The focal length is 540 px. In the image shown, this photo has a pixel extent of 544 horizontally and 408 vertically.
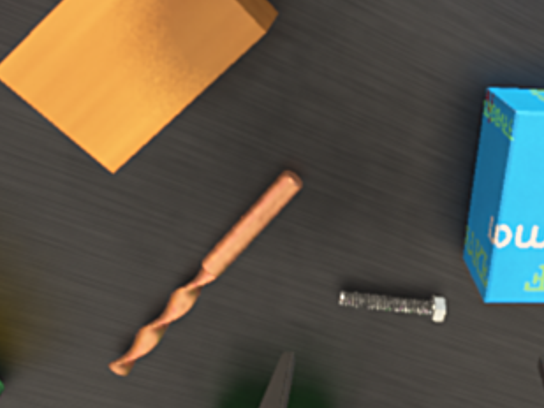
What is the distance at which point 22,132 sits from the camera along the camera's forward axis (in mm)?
175

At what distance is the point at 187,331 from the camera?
0.202 meters

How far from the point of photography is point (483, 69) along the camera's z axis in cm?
15.3

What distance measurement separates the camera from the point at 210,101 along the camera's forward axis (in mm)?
166

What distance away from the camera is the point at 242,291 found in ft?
0.635

